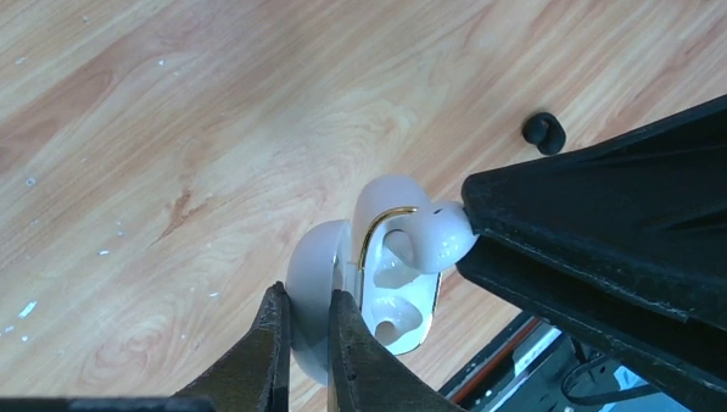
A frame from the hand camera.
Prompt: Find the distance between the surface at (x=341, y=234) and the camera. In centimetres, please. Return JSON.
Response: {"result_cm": 13.2}

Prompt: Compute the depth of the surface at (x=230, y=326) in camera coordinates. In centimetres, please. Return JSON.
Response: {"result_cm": 25.4}

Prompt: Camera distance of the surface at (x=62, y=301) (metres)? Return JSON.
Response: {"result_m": 0.210}

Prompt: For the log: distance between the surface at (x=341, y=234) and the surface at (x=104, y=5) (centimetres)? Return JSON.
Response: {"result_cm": 13.7}

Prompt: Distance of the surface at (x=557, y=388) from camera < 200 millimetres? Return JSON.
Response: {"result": false}

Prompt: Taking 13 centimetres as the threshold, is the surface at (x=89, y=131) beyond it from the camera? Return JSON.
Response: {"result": true}

